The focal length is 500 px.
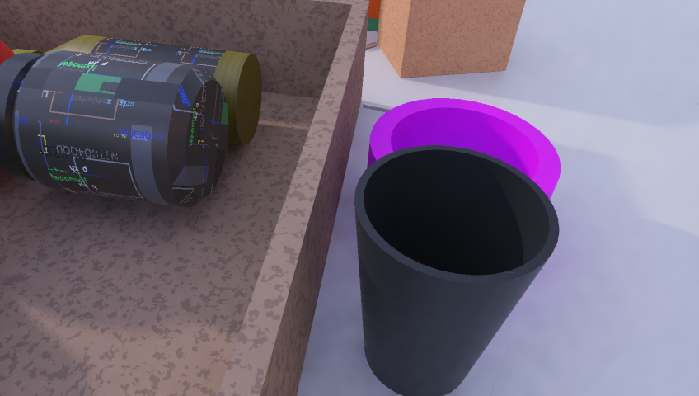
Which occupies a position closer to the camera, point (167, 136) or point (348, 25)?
point (167, 136)

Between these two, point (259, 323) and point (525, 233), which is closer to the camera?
point (259, 323)

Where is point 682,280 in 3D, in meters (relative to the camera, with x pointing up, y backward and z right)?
(-0.043, -0.261, 0.175)

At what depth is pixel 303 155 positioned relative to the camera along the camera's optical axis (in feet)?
0.65

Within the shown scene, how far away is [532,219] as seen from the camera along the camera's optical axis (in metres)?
0.17

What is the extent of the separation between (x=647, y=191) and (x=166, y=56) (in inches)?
12.09

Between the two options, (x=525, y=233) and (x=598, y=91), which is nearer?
(x=525, y=233)

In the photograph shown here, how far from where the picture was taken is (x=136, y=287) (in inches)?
9.19

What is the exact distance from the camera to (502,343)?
22.6cm

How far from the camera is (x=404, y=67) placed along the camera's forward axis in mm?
404

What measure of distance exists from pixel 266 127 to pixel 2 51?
0.496ft

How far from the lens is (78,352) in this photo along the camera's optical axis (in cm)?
20.7

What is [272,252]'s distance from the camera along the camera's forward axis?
15.9cm

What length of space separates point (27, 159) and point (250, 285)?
0.12 meters

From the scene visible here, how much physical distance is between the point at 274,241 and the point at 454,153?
2.97 inches

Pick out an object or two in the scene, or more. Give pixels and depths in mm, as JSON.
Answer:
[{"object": "jar", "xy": [113, 126], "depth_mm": 222}]

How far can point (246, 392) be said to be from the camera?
0.405 ft

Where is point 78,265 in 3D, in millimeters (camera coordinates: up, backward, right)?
(-33, -241, -131)
